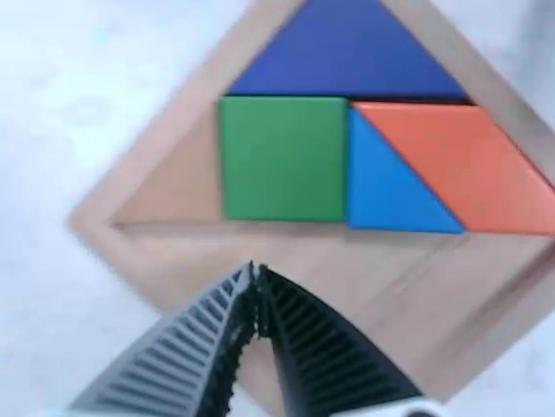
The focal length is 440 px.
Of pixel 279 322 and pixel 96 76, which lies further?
pixel 96 76

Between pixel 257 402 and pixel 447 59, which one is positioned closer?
pixel 447 59

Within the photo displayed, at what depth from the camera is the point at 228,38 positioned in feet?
0.396

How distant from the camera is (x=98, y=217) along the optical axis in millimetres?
134

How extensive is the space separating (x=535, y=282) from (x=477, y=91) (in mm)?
58

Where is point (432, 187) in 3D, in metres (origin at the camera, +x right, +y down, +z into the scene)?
(0.043, -0.006, 0.121)

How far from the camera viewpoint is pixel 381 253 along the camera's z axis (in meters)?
0.134

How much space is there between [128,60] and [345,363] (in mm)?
104

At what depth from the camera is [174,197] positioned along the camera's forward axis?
0.134m

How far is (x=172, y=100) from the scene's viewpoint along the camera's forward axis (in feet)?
0.411

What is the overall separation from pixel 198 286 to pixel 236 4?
0.085 meters

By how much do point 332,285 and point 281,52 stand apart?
0.070 m

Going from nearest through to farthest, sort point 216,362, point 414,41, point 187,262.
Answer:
point 216,362 → point 414,41 → point 187,262

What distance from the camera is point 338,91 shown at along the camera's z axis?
120mm

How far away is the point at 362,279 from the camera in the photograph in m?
0.136

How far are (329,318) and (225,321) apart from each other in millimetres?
23

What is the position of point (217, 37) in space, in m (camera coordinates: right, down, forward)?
(-0.017, -0.050, 0.129)

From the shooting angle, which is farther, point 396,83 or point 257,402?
point 257,402

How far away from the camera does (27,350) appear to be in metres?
0.149

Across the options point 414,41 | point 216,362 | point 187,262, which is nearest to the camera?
point 216,362

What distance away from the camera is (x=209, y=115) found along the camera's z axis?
0.127 meters

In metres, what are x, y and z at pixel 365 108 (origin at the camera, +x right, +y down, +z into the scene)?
(0.024, -0.027, 0.120)

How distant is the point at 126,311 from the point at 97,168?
4.6cm
